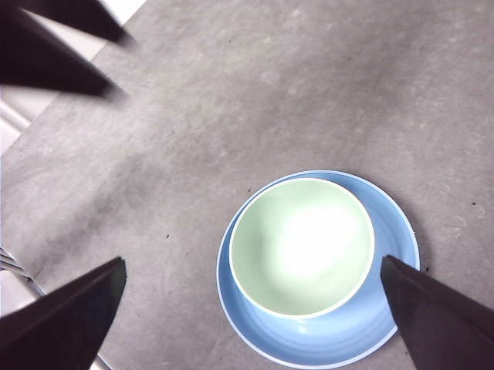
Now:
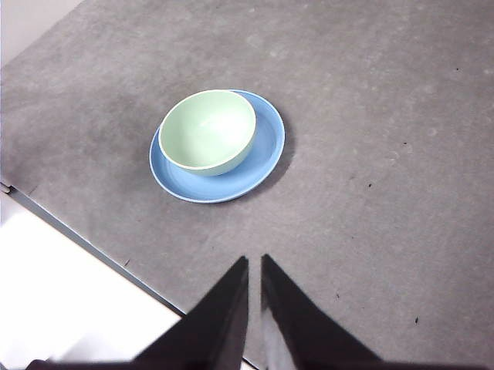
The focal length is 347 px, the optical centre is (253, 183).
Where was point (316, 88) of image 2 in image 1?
[345, 130]
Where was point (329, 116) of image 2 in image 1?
[365, 167]
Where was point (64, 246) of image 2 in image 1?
hidden
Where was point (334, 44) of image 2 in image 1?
[367, 70]
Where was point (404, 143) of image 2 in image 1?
[473, 204]
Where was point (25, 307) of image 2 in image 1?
out of view
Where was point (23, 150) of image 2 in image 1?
[33, 225]
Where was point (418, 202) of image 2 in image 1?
out of view
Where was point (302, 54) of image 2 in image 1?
[327, 87]
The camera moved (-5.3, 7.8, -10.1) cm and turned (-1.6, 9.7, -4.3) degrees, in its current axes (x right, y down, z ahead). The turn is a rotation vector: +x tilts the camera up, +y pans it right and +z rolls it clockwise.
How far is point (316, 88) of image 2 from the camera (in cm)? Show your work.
Match in image 1: (345, 130)
Lens distortion: small
Without the rotation = (345, 130) rotated by (1.6, -9.7, 4.3) degrees = (289, 127)
Shift in y = 127 − 88 = 39 px
Pixels from centre = 127 − 183 = -56 px
Depth = (focal length × move down − pixels from centre × move ahead) ÷ shift = (347 × 7.8 − (-56) × (-10.1)) ÷ 39 = (2706.6 − 565.6) ÷ 39 = 2141 ÷ 39 = 54.9 cm
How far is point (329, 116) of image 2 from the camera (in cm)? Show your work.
Match in image 1: (365, 167)
Lens distortion: small
Without the rotation = (365, 167) rotated by (1.6, -9.7, 4.3) degrees = (304, 164)
Shift in y = 164 − 116 = 48 px
Pixels from centre = 164 − 183 = -19 px
Depth = (focal length × move down − pixels from centre × move ahead) ÷ shift = (347 × 7.8 − (-19) × (-10.1)) ÷ 48 = (2706.6 − 191.9) ÷ 48 = 2514.7 ÷ 48 = 52.4 cm
